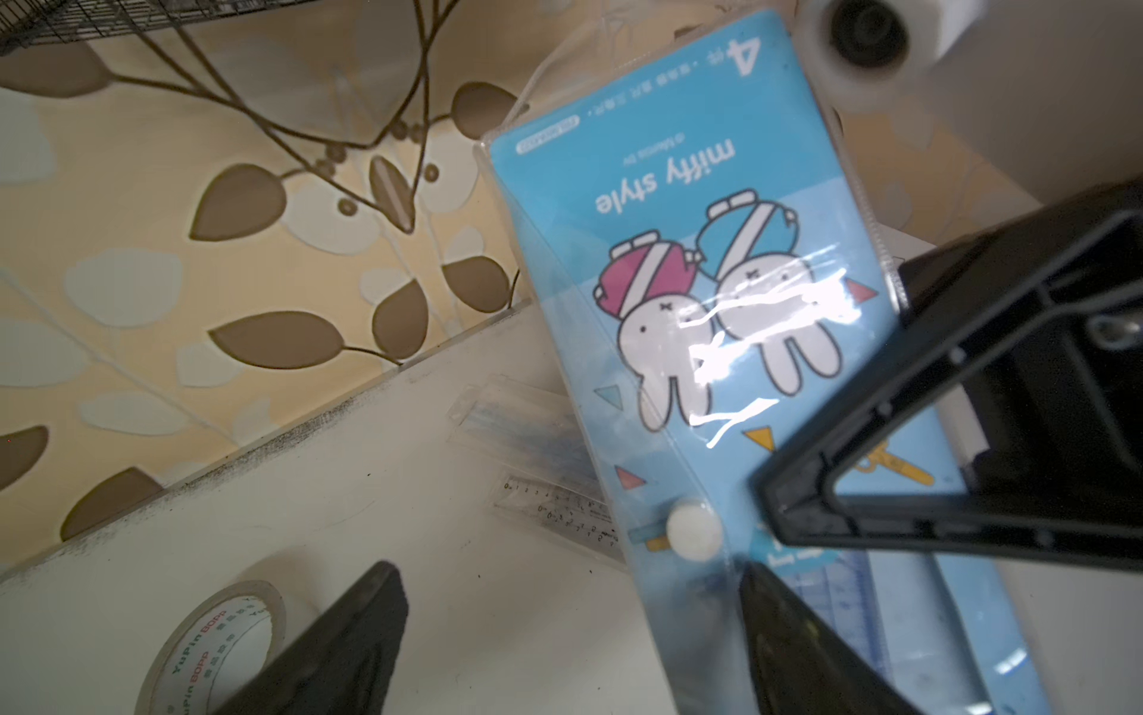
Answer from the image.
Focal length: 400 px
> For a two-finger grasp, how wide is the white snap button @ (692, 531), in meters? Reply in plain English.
The breadth of the white snap button @ (692, 531) is about 0.014m.
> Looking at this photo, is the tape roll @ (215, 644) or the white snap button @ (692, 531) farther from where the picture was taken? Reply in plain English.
Measured from the camera, the farther of the tape roll @ (215, 644) and the white snap button @ (692, 531) is the tape roll.
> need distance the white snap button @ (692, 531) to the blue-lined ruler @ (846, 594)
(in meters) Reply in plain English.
The vector from the white snap button @ (692, 531) to the blue-lined ruler @ (846, 594) has a length of 0.040m.
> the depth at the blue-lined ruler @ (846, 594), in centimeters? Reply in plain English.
The distance from the camera to the blue-lined ruler @ (846, 594) is 9.6cm.
